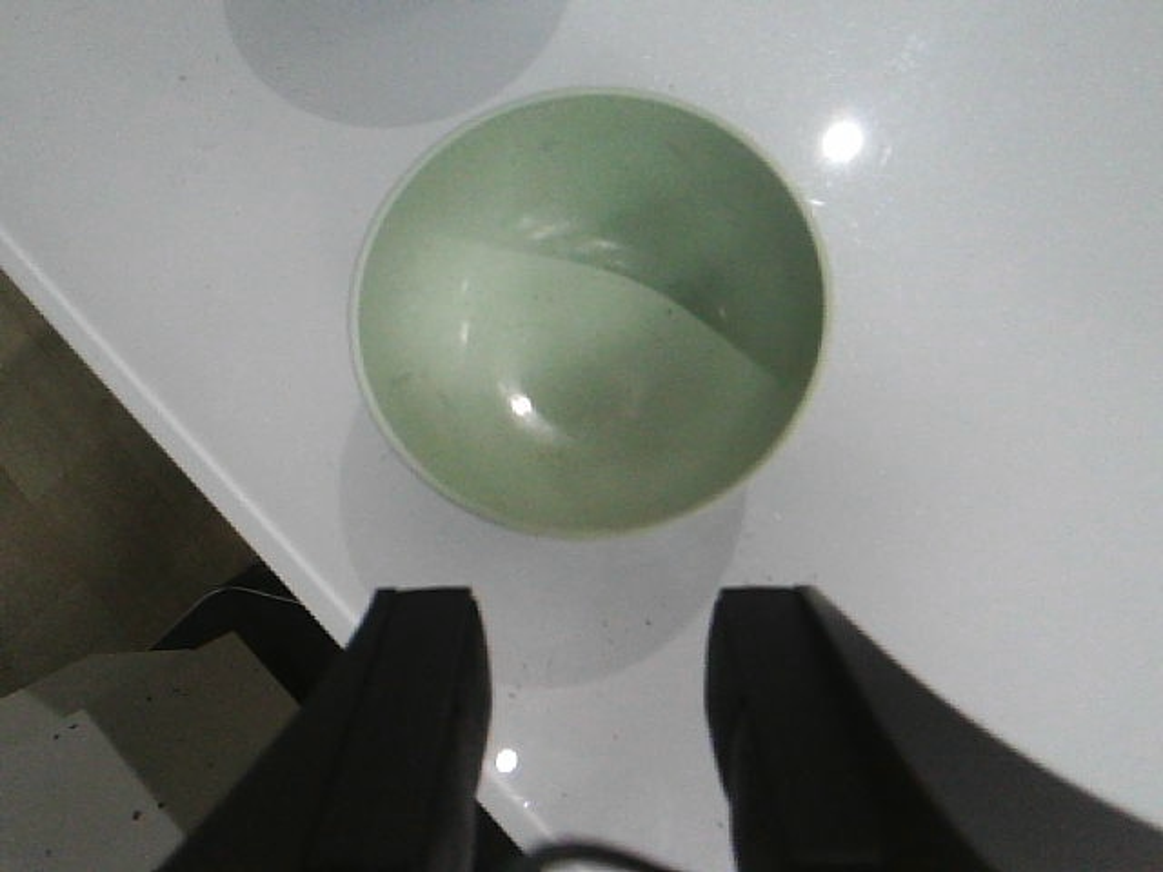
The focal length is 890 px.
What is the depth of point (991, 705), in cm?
27.7
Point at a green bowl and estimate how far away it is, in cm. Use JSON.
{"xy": [587, 313], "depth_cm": 29.8}
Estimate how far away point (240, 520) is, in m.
0.31
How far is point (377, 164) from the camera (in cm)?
33.1
